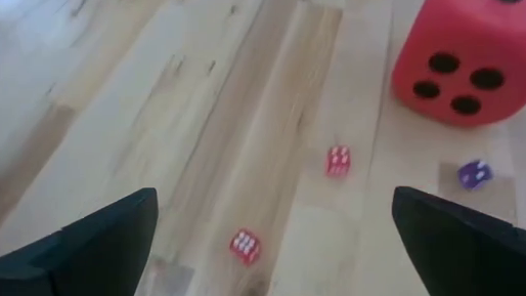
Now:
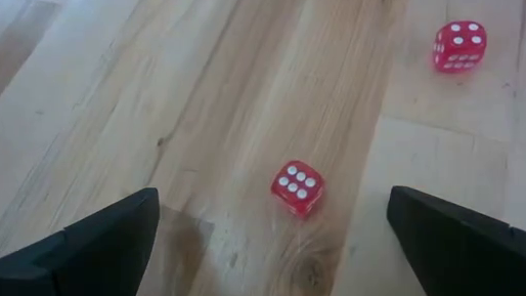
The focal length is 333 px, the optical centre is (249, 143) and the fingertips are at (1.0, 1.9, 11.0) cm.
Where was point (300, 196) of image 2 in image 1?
[246, 251]
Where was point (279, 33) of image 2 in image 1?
[235, 142]
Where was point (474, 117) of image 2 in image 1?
[344, 204]
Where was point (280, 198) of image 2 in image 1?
[234, 252]
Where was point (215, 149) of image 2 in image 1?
[194, 220]
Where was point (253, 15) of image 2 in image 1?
[218, 129]
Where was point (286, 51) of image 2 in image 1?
[239, 155]
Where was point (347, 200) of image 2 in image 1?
[273, 253]
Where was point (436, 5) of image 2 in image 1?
[329, 132]
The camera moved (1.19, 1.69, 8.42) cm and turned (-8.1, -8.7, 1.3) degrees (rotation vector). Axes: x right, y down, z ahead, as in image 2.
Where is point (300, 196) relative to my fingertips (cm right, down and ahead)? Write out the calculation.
Match in image 1: (246, 251)
Lens distortion: small
With the camera's turn undone = (246, 251) rotated by (8.1, 8.7, -1.3) degrees = (298, 201)
Disparity in y = 201 - 196 = 5 px, too small to triangulate
Depth by eye ≈ 10.5 cm
Right of the camera = (x - centre x) * depth / focal length = (300 - 249) * 10.5 / 333 = 1.6 cm
Down from the camera = (y - centre y) * depth / focal length = (196 - 143) * 10.5 / 333 = 1.7 cm
From the fingertips = (right, down, depth) - fingertips = (1.6, 1.7, 10.5) - (1.0, 1.9, 11.0) = (0.6, -0.2, -0.5) cm
Between the fingers? yes
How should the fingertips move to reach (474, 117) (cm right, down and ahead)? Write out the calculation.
Match in image 1: (344, 204)
Lens distortion: small
With the camera's turn undone = (344, 204) rotated by (8.1, 8.7, -1.3) degrees = (401, 155)
Disparity in x = 401 - 474 = -73 px
Pixels from centre = 401 - 249 = 152 px
Depth = (focal length * move right - pixels from centre * move ahead) / disparity = (333 * 1.19 - 152 * 8.42) / (-73) = (396.27 - 1279.84) / (-73) = -883.57 / (-73) = 12.1 cm
Right of the camera = (x - centre x) * depth / focal length = (474 - 249) * 12.1 / 333 = 8.2 cm
Down from the camera = (y - centre y) * depth / focal length = (117 - 143) * 12.1 / 333 = -0.9 cm
From the fingertips = (right, down, depth) - fingertips = (8.2, -0.9, 12.1) - (1.0, 1.9, 11.0) = (7.2, -2.8, 1.1) cm
Between the fingers? no
